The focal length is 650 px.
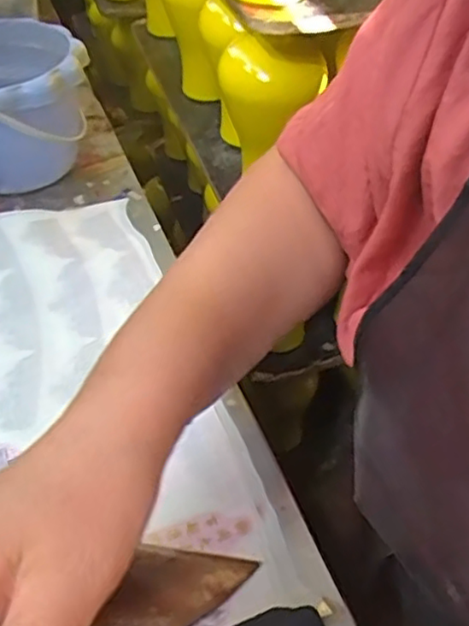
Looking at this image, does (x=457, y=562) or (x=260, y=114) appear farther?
(x=260, y=114)

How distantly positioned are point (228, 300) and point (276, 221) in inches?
2.23

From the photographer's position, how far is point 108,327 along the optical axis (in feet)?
1.622

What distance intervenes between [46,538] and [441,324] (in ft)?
0.511

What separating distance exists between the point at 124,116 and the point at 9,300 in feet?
3.548

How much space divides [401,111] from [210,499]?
0.248 meters

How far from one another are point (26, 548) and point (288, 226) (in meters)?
0.196

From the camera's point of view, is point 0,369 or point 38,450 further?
point 0,369

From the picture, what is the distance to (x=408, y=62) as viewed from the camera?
0.251 m

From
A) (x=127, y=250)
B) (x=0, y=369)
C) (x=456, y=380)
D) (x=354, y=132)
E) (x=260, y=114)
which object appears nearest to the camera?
(x=456, y=380)

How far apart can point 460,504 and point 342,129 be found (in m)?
0.184

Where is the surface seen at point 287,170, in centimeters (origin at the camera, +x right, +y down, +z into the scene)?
(3.1, -8.3, 36.9)

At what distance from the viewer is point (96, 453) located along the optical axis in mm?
239

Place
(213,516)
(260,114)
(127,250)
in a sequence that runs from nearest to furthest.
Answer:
1. (213,516)
2. (127,250)
3. (260,114)

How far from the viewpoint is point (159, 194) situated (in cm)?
129.1

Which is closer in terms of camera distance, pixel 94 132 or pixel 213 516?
pixel 213 516

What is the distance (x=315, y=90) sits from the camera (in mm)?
606

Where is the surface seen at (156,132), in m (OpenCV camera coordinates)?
(-0.150, -0.353, 1.261)

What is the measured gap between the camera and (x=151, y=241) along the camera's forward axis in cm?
55.4

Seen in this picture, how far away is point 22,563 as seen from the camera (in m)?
0.216

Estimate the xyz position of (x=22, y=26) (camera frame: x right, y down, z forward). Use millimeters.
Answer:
(-203, -276, 623)

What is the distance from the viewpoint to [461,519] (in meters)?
0.238

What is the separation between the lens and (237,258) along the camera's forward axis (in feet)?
1.061
